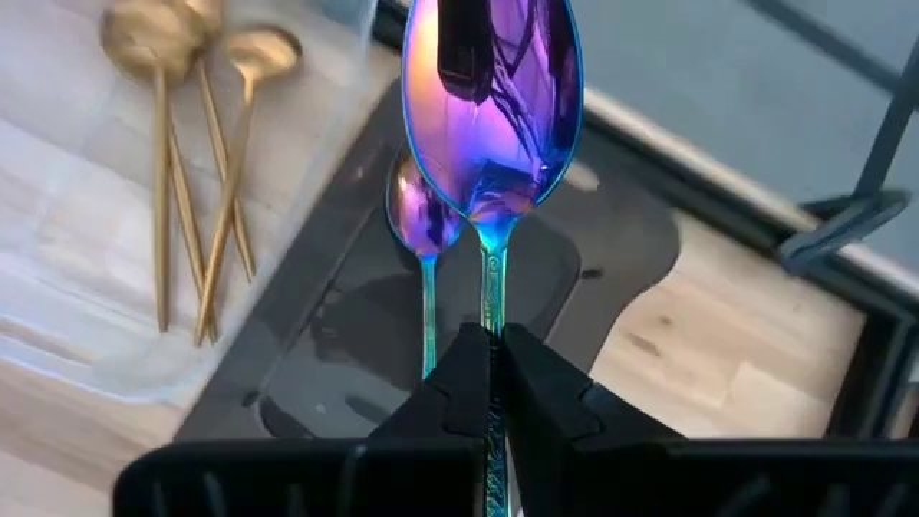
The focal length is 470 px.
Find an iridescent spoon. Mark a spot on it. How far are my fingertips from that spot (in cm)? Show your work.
Where the fingertips would meet: pixel (501, 340), depth ≈ 10.9 cm
Iridescent spoon: pixel (493, 72), depth ≈ 10.2 cm
Forward = object depth - fingertip depth = 10.2 - 10.9 = -0.7 cm
Right of the fingertips ≈ -0.2 cm
Down from the fingertips ≈ -6.0 cm
Total distance = sqrt(forward^2 + right^2 + down^2) = sqrt((-0.7)^2 + (-0.2)^2 + (-6.0)^2) = 6.0 cm
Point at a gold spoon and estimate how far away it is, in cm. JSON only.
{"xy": [263, 48], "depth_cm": 24.7}
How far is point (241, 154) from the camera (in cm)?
25.2
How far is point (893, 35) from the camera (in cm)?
120.9
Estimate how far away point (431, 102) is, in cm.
10.5
